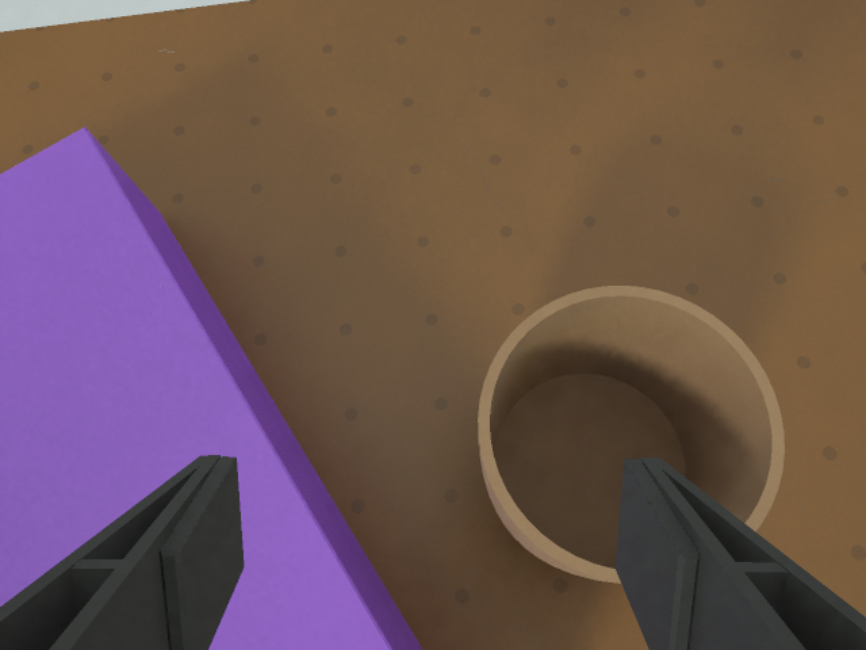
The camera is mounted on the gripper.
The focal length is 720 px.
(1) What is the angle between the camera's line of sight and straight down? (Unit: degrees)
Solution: 20
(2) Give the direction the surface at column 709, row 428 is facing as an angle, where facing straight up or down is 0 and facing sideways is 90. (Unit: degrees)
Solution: 87
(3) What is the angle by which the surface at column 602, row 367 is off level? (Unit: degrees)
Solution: 86
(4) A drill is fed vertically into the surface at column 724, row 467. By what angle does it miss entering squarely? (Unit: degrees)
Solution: 88
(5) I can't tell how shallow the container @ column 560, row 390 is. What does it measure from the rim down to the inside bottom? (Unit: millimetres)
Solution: 57
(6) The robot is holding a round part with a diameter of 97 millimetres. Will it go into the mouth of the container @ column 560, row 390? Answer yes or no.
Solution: No.
